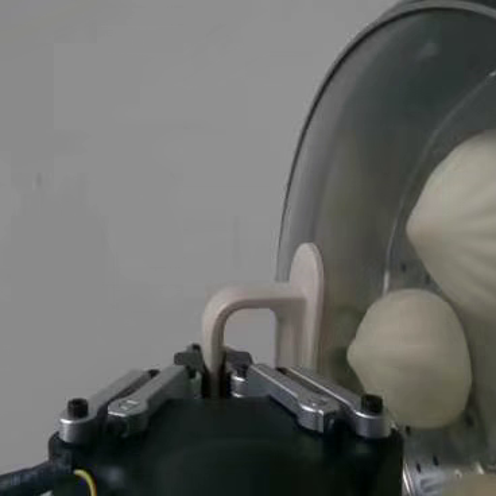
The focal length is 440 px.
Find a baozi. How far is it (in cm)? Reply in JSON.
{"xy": [409, 360], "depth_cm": 22.9}
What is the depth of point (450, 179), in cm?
17.5
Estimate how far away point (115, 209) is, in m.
0.485
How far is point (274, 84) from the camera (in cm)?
46.7
